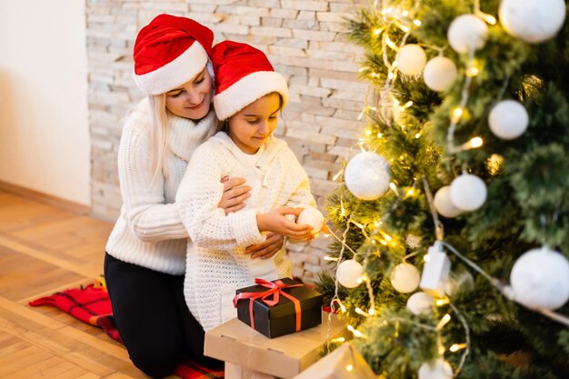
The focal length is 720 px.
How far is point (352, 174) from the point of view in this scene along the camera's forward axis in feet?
4.39

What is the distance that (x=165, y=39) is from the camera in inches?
70.9

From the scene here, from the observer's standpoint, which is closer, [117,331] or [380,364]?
[380,364]

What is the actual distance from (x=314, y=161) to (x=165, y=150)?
31.1 inches

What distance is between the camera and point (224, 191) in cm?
176

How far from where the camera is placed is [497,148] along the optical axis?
3.98ft

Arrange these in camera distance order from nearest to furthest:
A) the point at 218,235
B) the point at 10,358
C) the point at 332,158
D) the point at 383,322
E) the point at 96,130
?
the point at 383,322, the point at 218,235, the point at 10,358, the point at 332,158, the point at 96,130

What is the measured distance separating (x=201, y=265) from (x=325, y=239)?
0.84 meters

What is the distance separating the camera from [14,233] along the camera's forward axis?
3.08m

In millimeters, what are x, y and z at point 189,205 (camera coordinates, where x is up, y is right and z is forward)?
(-40, -231, 1743)

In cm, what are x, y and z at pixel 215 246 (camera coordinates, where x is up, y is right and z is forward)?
(-14, -17, 174)

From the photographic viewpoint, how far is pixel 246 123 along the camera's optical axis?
1758 mm

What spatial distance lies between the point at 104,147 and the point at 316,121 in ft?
3.83

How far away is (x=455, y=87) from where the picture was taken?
113 centimetres

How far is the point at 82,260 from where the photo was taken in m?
2.83

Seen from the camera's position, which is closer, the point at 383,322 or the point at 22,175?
the point at 383,322

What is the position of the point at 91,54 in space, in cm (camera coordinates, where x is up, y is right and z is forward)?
(60, -86, 320)

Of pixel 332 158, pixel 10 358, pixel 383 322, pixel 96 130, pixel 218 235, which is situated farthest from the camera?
pixel 96 130

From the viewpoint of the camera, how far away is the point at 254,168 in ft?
6.00

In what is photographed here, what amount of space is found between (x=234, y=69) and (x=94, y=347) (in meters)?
0.96

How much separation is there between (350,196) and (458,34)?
1.60 ft

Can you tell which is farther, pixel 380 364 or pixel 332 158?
pixel 332 158

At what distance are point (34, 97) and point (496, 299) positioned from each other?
2882mm
